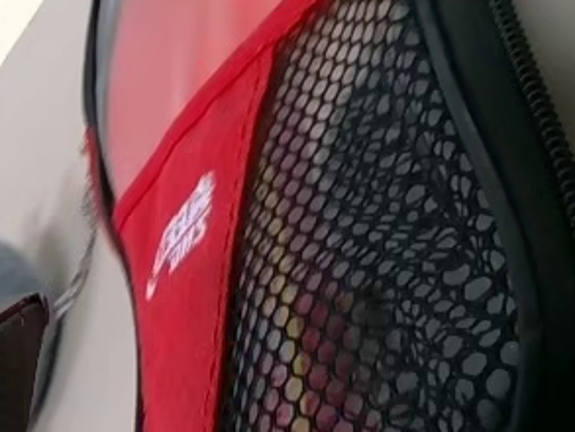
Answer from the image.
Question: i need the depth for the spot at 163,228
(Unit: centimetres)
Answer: 18

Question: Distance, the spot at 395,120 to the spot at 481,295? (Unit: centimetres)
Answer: 3

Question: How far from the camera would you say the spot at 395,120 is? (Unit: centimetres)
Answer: 11

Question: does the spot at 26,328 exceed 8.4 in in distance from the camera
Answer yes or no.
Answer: no

